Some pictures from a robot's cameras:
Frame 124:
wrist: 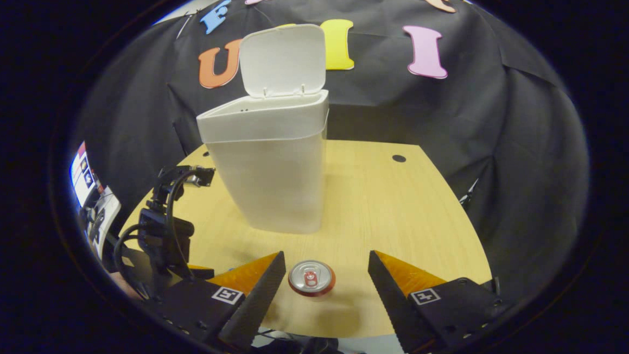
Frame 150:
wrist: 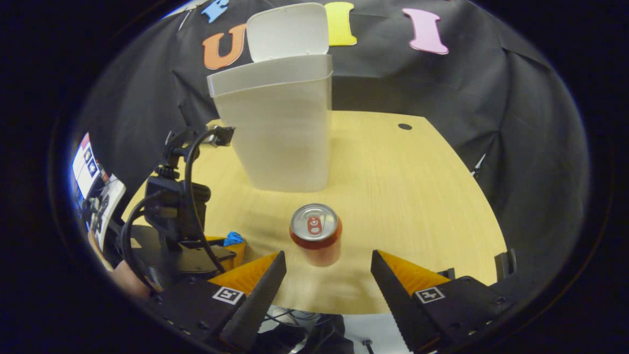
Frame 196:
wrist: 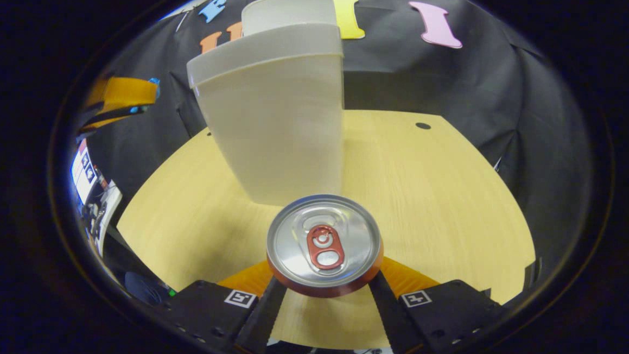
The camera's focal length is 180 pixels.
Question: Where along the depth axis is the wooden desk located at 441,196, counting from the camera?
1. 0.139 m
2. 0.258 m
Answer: 2

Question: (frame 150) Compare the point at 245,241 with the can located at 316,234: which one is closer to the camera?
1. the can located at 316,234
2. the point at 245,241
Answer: 1

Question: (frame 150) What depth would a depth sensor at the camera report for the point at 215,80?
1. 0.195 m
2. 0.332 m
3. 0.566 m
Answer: 1

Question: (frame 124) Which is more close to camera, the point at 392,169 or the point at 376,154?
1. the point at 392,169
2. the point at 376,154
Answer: 1

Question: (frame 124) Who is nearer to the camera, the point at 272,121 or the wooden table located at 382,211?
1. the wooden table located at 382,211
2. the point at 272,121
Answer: 2

